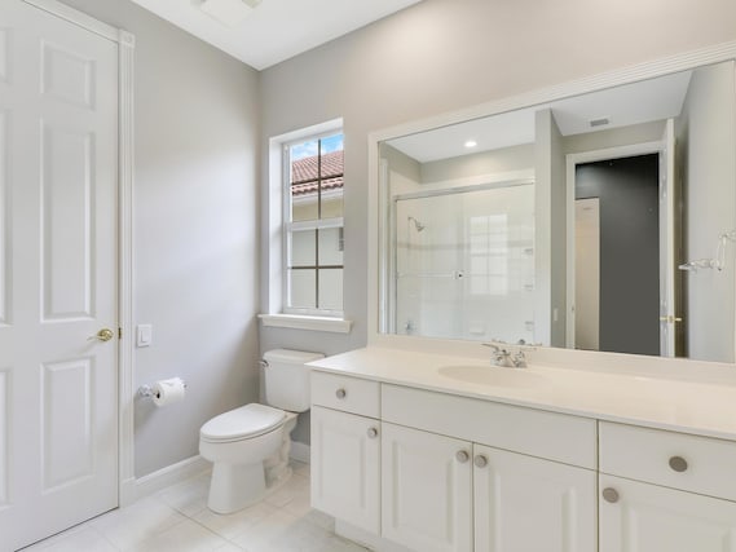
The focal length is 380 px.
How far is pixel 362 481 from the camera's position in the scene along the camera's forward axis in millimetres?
1579

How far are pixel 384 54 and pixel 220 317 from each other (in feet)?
6.19

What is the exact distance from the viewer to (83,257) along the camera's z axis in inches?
72.5

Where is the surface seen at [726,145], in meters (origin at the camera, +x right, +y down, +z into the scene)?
(1.29, -0.47, 1.36)

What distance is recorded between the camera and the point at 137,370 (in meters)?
2.04

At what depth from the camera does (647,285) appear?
1.49 metres

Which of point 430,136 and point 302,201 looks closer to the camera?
point 430,136

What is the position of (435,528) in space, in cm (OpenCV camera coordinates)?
(25, 94, 141)

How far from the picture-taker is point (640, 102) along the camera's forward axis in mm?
1505

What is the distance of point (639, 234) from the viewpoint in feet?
4.96

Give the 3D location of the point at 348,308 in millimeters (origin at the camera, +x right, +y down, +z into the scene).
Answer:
(-118, 197, 2286)

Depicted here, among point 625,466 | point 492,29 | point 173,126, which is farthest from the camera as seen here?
point 173,126

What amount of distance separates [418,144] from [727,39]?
1.24m

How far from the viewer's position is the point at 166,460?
85.6 inches

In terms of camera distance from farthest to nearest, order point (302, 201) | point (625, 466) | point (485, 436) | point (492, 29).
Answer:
point (302, 201) → point (492, 29) → point (485, 436) → point (625, 466)

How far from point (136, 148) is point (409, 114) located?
58.7 inches

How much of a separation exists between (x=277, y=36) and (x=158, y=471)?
2.66 meters

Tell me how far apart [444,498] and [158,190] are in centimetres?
210

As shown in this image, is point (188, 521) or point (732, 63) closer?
point (732, 63)

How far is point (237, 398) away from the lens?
8.49 ft

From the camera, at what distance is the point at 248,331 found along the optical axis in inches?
105

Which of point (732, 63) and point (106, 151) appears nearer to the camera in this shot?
point (732, 63)

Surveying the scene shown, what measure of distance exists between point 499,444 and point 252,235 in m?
2.08
